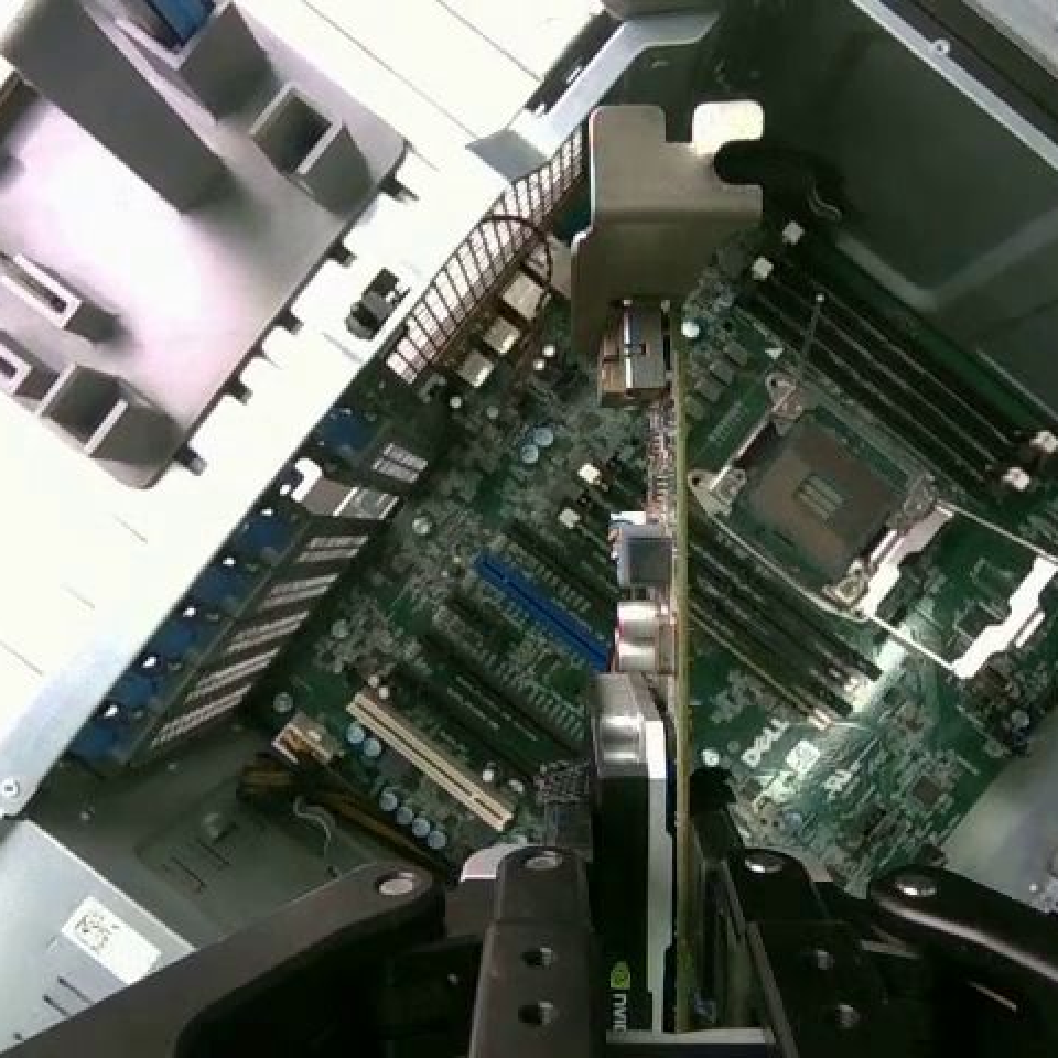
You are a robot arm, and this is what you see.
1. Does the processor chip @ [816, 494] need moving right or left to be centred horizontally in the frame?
Left
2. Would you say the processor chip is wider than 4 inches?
No
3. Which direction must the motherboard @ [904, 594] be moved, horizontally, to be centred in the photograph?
Left
